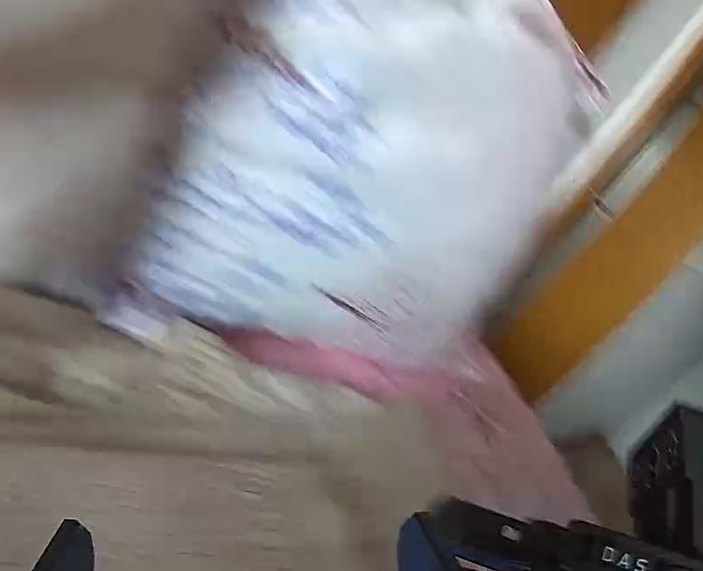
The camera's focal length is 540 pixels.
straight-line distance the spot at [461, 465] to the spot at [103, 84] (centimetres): 35.1
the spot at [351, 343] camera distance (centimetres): 39.6
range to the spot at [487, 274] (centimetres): 43.8
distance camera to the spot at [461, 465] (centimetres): 39.8
